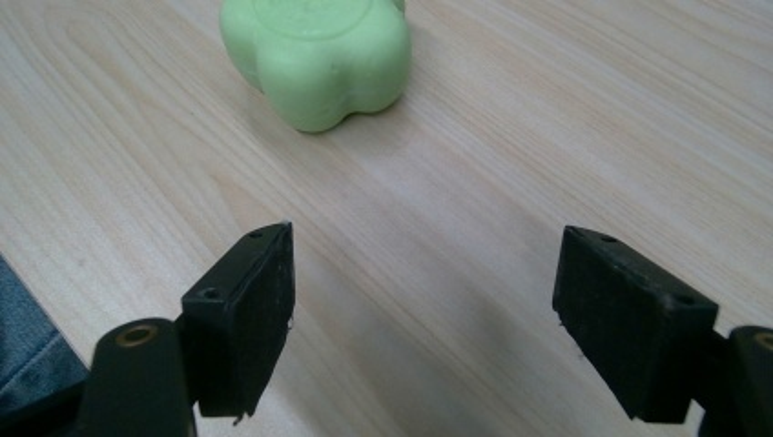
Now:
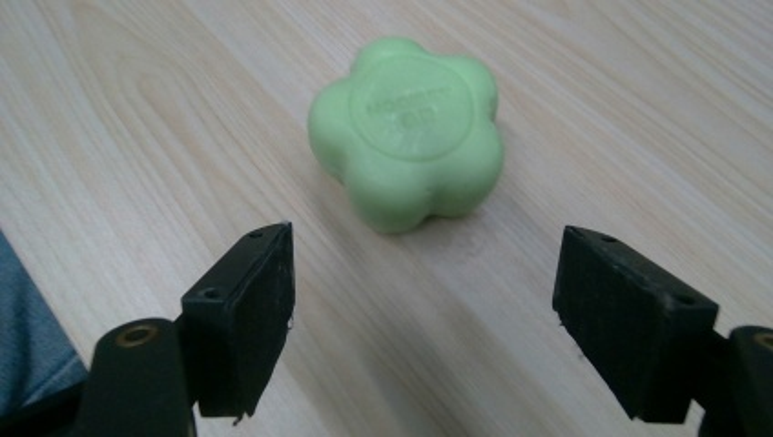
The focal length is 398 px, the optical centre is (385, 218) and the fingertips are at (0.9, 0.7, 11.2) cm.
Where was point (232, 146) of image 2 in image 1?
[162, 77]
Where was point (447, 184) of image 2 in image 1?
[352, 60]
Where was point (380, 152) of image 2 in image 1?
[283, 35]
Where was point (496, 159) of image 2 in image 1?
[399, 32]
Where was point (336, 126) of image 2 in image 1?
[241, 20]
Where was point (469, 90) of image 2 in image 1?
out of view
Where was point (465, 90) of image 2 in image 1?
out of view
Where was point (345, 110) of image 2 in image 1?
[248, 3]
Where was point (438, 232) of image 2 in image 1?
[365, 130]
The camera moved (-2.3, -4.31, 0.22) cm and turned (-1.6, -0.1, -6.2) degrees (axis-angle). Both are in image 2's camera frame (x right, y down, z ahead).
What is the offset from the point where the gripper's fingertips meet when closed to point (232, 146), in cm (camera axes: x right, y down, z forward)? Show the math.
Same point in image 1: (162, 77)
Lens distortion: small
With the camera's turn undone = (162, 77) rotated by (1.6, 0.1, 6.2) degrees = (178, 41)
Parallax in y = 41 - 146 = -105 px
Pixels from centre = 41 - 218 = -177 px
Depth = (focal length * move down - pixels from centre * move ahead) / parallax = (398 * (-4.31) - (-177) * 0.22) / (-105) = (-1715.38 - (-38.94)) / (-105) = -1676.44 / (-105) = 16.0 cm
Right of the camera = (x - centre x) * depth / focal length = (232 - 385) * 16.0 / 398 = -6.2 cm
Down from the camera = (y - centre y) * depth / focal length = (146 - 218) * 16.0 / 398 = -2.9 cm
Offset = (right, down, depth) - fingertips = (-6.2, -2.9, 16.0) - (0.9, 0.7, 11.2) = (-7.1, -3.6, 4.8) cm
Is that point where the fingertips would close? no
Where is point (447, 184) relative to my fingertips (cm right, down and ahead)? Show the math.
Same point in image 1: (352, 60)
Lens distortion: small
With the camera's turn undone = (352, 60) rotated by (1.6, 0.1, 6.2) degrees = (370, 44)
Parallax in y = 44 - 184 = -140 px
Pixels from centre = 44 - 218 = -174 px
Depth = (focal length * move down - pixels from centre * move ahead) / parallax = (398 * (-4.31) - (-174) * 0.22) / (-140) = (-1715.38 - (-38.28)) / (-140) = -1677.1 / (-140) = 12.0 cm
Right of the camera = (x - centre x) * depth / focal length = (447 - 385) * 12.0 / 398 = 1.9 cm
Down from the camera = (y - centre y) * depth / focal length = (184 - 218) * 12.0 / 398 = -1.0 cm
Offset = (right, down, depth) - fingertips = (1.9, -1.0, 12.0) - (0.9, 0.7, 11.2) = (1.0, -1.7, 0.8) cm
Is that point where the fingertips would close? maybe
